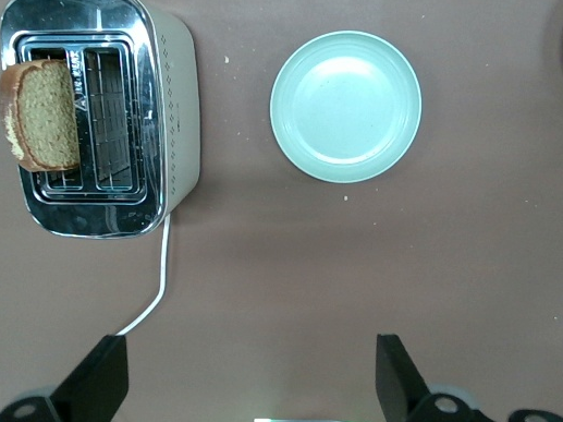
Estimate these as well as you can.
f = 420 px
If the toaster were removed, would the number of items to the left of the gripper, from the camera's view, go down?
=> Yes.
Annotating this image, I draw a line starting at the gripper and ending at the toaster. Does it head left or right?
=> Left.
